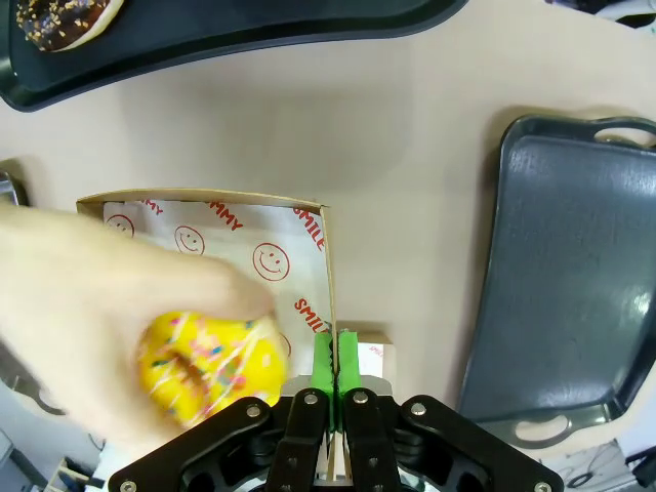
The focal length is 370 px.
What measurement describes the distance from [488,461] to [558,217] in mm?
294

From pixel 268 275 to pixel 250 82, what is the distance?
196 millimetres

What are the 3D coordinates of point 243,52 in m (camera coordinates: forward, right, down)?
(0.264, -0.069, -0.162)

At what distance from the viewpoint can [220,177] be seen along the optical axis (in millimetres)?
312

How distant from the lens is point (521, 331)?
1.157 ft

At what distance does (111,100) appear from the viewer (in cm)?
28.4

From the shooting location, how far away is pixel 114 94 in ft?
0.925

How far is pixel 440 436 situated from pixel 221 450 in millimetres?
56

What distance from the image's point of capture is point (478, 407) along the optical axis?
15.95 inches

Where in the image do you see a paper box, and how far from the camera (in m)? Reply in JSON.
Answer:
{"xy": [220, 241], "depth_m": 0.152}

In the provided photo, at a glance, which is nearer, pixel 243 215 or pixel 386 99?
pixel 243 215

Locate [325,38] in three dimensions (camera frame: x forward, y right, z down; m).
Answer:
(0.255, -0.003, -0.166)

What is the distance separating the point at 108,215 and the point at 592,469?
2.983 m

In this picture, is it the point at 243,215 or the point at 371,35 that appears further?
the point at 371,35

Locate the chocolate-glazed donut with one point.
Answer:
(56, 21)

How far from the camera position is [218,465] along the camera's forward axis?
84mm

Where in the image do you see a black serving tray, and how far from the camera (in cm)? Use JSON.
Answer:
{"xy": [257, 31], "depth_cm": 25.4}

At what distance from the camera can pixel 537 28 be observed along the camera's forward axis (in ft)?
0.767

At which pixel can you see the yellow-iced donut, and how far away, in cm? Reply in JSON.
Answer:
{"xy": [210, 367], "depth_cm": 16.7}

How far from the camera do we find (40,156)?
311mm

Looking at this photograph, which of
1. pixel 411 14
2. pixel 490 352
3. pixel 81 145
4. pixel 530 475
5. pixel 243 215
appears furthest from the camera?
pixel 490 352
